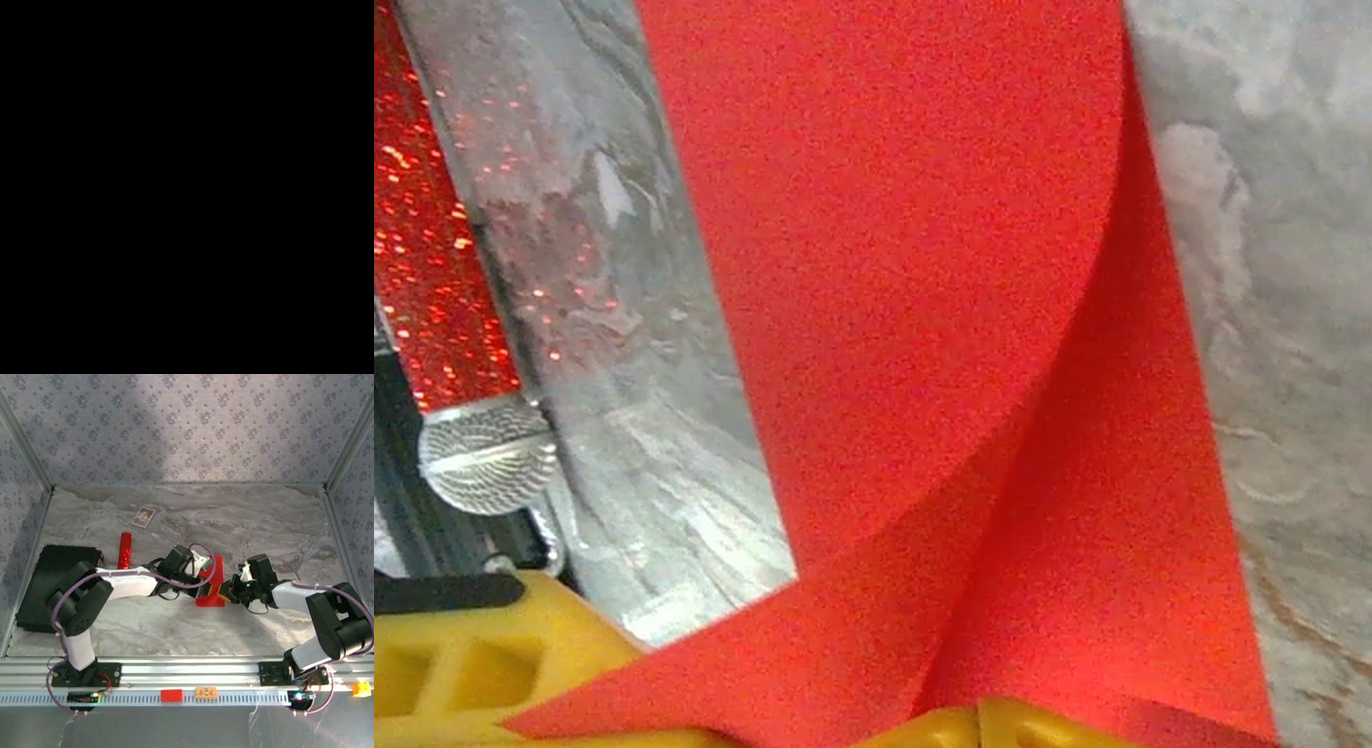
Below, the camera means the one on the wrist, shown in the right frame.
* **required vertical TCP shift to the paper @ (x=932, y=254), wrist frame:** 4.9 cm up
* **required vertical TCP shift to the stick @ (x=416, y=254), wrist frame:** 0.4 cm up
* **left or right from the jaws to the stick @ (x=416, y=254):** left
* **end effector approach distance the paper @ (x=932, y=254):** 3.5 cm
